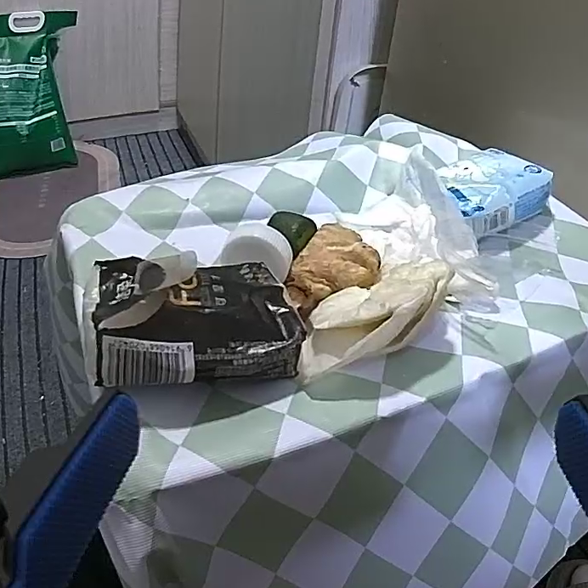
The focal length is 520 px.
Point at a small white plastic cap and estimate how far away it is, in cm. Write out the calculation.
Location: (263, 247)
Edge pixels: (227, 241), (292, 258)
Apparent span = sqrt((292 - 227)**2 + (258 - 241)**2) = 67 px
Physical span ~ 2.8 cm
Depth = focal length * physical span / apparent span = 520 * 2.8 / 67 = 21.7 cm
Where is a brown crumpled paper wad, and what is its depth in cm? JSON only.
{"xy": [336, 264], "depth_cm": 22.9}
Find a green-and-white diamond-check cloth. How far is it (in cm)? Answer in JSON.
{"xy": [433, 366], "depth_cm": 18.9}
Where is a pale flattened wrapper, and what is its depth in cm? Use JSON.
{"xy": [382, 315], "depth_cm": 18.0}
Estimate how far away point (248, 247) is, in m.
0.22
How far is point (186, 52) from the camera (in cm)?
121.9
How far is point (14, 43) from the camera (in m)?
1.03
